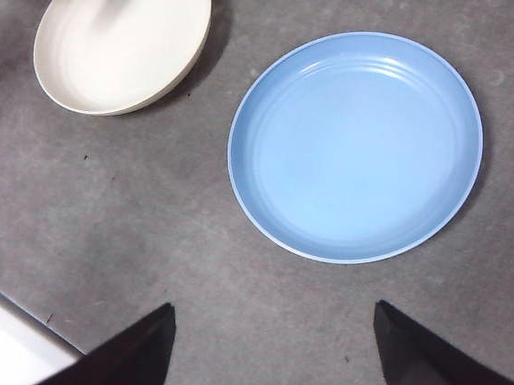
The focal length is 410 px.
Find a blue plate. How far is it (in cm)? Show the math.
Location: (356, 146)
Opposite edges: (228, 147), (482, 147)
Apparent size = 482 - 228 = 254 px
Real size ≈ 20.0 cm
Depth = focal length * real size / apparent size = 410 * 20.0 / 254 = 32.3 cm
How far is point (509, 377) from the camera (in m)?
0.282
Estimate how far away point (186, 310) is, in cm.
34.6
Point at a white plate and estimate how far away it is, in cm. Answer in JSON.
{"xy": [121, 51], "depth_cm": 43.4}
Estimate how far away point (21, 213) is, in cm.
41.2
